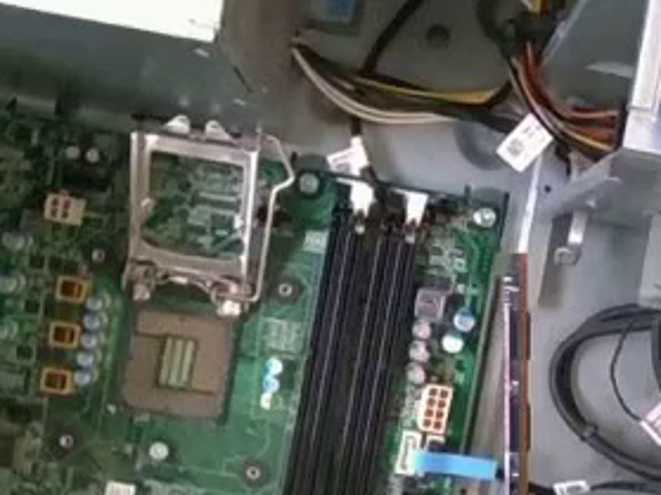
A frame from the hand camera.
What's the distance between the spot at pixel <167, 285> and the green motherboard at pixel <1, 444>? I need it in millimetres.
The green motherboard at pixel <1, 444> lies at a distance from the spot at pixel <167, 285> of about 92 millimeters.
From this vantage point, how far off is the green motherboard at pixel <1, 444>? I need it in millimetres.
Measured from the camera, the green motherboard at pixel <1, 444> is 388 millimeters away.
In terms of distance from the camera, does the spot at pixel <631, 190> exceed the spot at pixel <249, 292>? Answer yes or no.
No
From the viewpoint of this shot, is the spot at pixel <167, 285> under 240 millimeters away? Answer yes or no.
No
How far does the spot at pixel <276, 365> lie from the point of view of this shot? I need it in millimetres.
Seen from the camera, the spot at pixel <276, 365> lies at a depth of 376 millimeters.
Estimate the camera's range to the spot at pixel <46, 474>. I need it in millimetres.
From where the picture was taken, the spot at pixel <46, 474> is about 387 millimeters away.
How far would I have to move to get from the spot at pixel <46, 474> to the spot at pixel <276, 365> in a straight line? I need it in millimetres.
distance from the spot at pixel <46, 474> to the spot at pixel <276, 365> is roughly 104 millimeters
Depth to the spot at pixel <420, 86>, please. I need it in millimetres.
Along the camera's viewing axis, the spot at pixel <420, 86> is 394 millimeters out.
